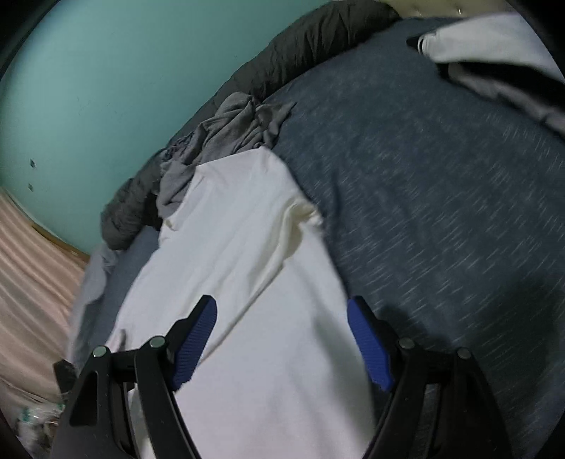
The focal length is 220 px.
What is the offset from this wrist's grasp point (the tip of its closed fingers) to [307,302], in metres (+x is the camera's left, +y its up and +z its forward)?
(-0.020, -0.014, 0.045)

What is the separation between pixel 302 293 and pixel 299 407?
97mm

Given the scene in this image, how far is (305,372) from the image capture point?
0.14 metres

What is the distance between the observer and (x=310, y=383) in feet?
0.43

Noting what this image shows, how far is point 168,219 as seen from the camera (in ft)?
1.60

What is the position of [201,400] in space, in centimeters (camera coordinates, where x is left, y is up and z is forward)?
(9.1, -17.8, 18.3)

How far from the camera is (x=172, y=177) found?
514 millimetres

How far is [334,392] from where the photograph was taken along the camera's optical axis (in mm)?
117

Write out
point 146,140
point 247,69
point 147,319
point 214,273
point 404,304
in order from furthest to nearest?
point 146,140, point 247,69, point 147,319, point 214,273, point 404,304

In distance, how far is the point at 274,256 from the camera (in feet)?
0.73

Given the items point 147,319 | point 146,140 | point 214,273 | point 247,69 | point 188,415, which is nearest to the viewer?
point 188,415

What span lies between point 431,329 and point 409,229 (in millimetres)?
80

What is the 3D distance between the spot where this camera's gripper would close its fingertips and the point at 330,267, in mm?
60

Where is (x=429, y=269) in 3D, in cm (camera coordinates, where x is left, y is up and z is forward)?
(-10.2, -1.9, 12.4)

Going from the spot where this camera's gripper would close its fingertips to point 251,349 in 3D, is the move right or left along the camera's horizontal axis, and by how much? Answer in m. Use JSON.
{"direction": "left", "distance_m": 0.030}

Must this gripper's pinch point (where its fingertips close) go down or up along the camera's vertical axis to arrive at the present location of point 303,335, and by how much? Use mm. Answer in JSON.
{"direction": "down", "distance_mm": 38}

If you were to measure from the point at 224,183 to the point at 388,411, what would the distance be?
395 mm

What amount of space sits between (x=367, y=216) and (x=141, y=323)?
46.5cm

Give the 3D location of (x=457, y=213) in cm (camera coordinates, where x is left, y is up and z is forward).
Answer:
(-13.2, 2.1, 12.4)

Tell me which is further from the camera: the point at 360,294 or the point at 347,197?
the point at 347,197

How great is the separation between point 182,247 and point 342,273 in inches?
12.76

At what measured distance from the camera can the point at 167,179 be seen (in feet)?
1.74

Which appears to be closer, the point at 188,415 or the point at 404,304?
the point at 404,304

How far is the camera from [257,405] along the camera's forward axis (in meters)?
0.14

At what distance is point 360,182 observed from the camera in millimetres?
209

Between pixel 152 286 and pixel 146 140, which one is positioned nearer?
pixel 152 286

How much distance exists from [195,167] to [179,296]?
330mm
